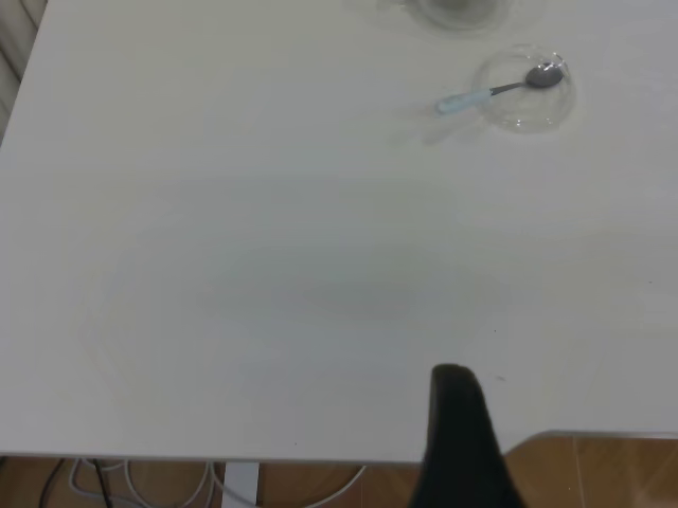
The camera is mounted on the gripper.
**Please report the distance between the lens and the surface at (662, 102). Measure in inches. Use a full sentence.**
The surface at (662, 102) lies at roughly 22.5 inches from the camera.

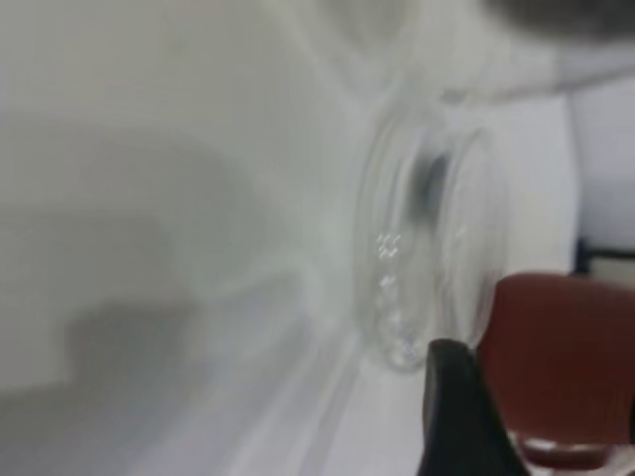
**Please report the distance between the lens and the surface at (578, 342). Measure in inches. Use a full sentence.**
The surface at (578, 342) lies at roughly 11.7 inches from the camera.

